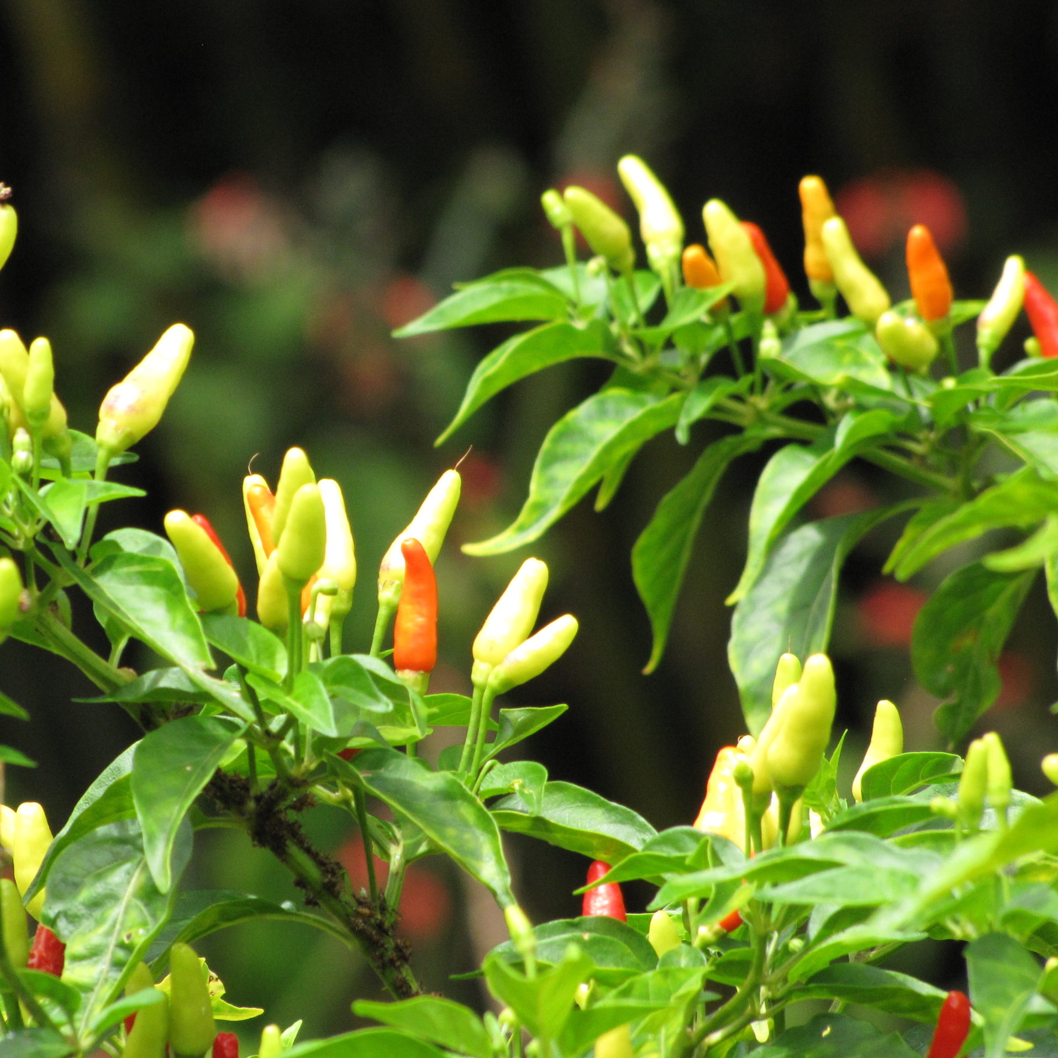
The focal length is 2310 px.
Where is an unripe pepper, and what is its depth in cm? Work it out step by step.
Pixel: (336, 554)
Opposite edges: (334, 480), (338, 620)
Apparent span = √((338 − 334)² + (620 − 480)²) = 140 px
Real span ≈ 2.5 cm
Distance = focal length × real span ÷ apparent span = 2310 × 2.5 ÷ 140 = 41.2 cm
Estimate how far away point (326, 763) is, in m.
0.399
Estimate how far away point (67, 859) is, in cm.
38.8
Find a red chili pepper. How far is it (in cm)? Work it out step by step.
Pixel: (416, 611)
Opposite edges: (416, 670), (417, 541)
Apparent span = √((417 − 416)² + (670 − 541)²) = 129 px
Real span ≈ 2.4 cm
Distance = focal length × real span ÷ apparent span = 2310 × 2.4 ÷ 129 = 43.0 cm
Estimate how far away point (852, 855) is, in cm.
34.1
